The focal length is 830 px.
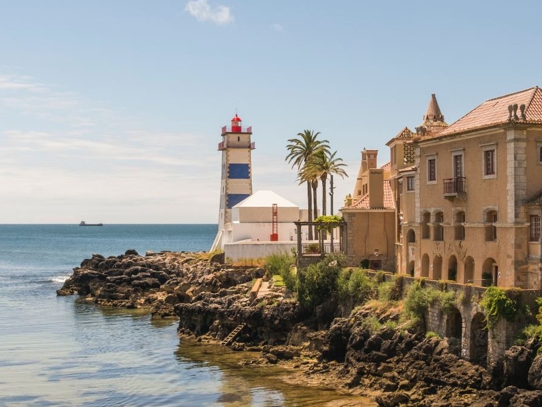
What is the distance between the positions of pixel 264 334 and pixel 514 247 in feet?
56.8

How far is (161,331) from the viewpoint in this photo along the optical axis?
55843 mm

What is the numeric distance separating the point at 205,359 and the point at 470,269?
15155mm

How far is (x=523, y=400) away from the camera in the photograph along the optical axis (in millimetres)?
29826

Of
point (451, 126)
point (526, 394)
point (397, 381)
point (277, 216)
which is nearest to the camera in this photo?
point (526, 394)

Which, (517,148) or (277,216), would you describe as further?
(277,216)

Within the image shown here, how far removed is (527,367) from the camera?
3181 centimetres

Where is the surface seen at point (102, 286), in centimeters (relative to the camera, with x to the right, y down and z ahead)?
(-1569, 769, 7745)

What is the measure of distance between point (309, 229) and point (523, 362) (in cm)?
3909

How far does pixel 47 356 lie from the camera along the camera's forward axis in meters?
47.9

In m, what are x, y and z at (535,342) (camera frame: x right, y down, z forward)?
(10.40, 5.47, 32.23)

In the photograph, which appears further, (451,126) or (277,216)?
(277,216)

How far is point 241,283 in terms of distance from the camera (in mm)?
61318

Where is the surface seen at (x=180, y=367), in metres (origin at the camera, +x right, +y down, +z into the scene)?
(-4.80, 8.67, 43.87)

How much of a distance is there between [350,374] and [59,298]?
46.7 m

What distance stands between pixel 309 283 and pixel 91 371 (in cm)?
1333

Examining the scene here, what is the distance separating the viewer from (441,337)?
37640 mm

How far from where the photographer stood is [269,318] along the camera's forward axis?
48296 mm

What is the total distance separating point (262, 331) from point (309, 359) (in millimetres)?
6330

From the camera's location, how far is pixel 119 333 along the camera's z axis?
5572cm

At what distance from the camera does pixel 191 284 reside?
67732mm

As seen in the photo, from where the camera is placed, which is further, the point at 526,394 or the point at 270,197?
the point at 270,197

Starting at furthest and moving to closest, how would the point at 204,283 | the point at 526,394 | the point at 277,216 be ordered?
the point at 277,216 → the point at 204,283 → the point at 526,394
